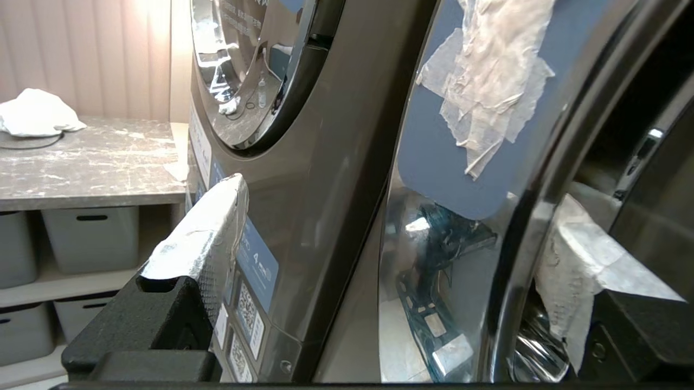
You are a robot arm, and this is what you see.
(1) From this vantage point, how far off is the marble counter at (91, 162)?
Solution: 41.3 inches
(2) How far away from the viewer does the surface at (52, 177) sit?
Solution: 37.8 inches
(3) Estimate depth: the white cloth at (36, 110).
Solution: 43.1 inches
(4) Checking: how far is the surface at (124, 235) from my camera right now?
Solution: 45.7 inches
